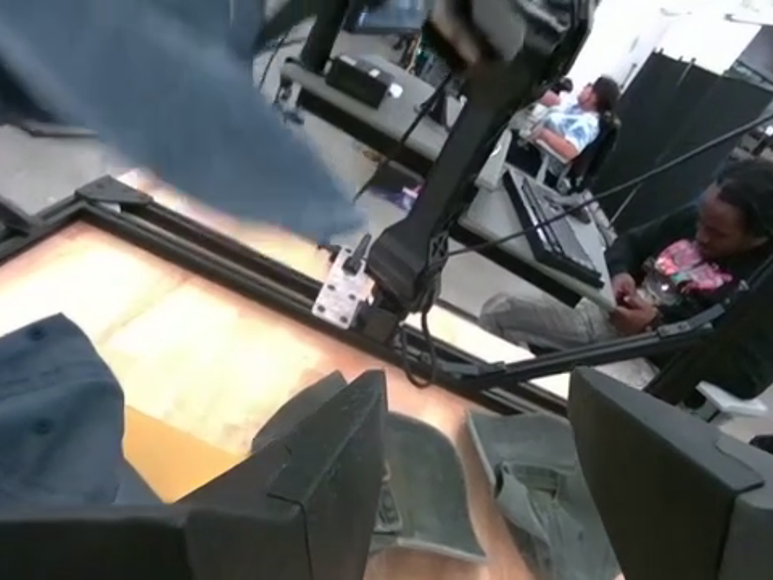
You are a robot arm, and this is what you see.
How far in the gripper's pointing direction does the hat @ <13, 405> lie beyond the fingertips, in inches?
About 5.7 in
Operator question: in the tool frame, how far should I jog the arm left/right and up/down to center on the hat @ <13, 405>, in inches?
9.2 in to the left; 3.8 in down
